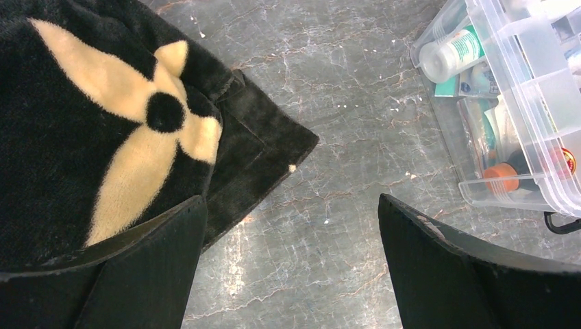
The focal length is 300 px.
1. Farther one, the point at (377, 173) or the point at (78, 303)?
(A) the point at (377, 173) (B) the point at (78, 303)
(A)
2. What depth would a depth sensor at the camera report for the point at (393, 249)?
(A) 2.5 inches (B) 4.9 inches (C) 1.3 inches
(B)
3. Work out whether the point at (468, 28) or the point at (353, 52) is the more distant one.
(A) the point at (353, 52) (B) the point at (468, 28)
(A)
4. Estimate how far the point at (353, 52) lies from the point at (468, 28) in the physical scene.
(A) 4.6 inches (B) 2.3 inches (C) 9.3 inches (D) 18.7 inches
(A)
5. Estimate the extra distance from the camera to the point at (490, 57) compared with the point at (499, 249).
(A) 12.3 inches (B) 5.8 inches (C) 2.8 inches
(B)
6. What's the distance between the point at (499, 249) and the point at (393, 249)?
(A) 1.9 inches (B) 3.0 inches (C) 4.7 inches (D) 1.2 inches
(A)
